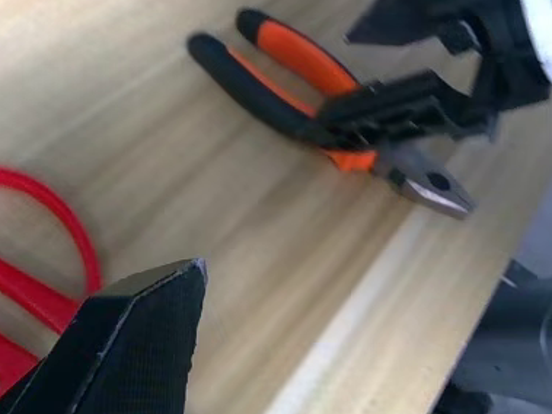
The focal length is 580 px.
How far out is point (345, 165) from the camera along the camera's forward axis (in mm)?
273

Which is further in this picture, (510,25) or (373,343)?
(373,343)

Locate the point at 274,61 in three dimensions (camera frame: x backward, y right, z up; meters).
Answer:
(-0.304, 0.000, 0.075)

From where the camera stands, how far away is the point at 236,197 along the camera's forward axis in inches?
9.98

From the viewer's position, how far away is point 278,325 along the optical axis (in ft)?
0.750

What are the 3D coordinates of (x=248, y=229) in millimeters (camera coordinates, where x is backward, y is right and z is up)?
(-247, -11, -10)

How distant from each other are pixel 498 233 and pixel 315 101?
0.114 metres

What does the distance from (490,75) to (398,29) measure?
0.044m

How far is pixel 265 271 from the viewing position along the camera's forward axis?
239mm

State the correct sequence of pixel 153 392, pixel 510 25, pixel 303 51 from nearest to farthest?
1. pixel 153 392
2. pixel 510 25
3. pixel 303 51

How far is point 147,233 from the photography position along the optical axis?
23.6 cm

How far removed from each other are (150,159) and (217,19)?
0.095 meters

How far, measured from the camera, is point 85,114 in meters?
0.259

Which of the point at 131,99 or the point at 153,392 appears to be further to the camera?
the point at 131,99

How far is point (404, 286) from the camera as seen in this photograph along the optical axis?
251 mm

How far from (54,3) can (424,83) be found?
18.1 centimetres

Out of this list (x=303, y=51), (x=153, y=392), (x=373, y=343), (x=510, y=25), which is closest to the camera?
(x=153, y=392)

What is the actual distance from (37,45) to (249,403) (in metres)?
0.183

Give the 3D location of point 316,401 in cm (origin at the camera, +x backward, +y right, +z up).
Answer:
(-21.7, 1.6, -7.4)

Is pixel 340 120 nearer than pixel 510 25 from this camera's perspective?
No

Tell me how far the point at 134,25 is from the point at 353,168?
0.126 metres

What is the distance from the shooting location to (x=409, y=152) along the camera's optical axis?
0.274 meters

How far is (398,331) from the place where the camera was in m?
0.239
